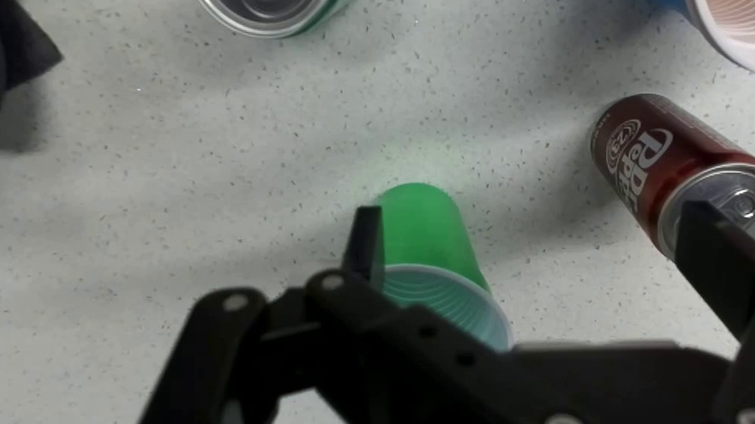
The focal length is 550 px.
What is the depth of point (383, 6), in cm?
30.3
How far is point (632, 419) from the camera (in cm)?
8.1
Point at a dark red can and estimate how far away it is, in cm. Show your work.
Pixel: (664, 154)
Edges: (650, 238), (720, 134)
Span in pixels = √((720 − 650)² + (238 − 134)²) = 125 px
Physical span ≈ 5.8 cm
Distance = focal length × physical span ÷ span in pixels = 550 × 5.8 ÷ 125 = 25.5 cm
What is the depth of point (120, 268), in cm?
37.2
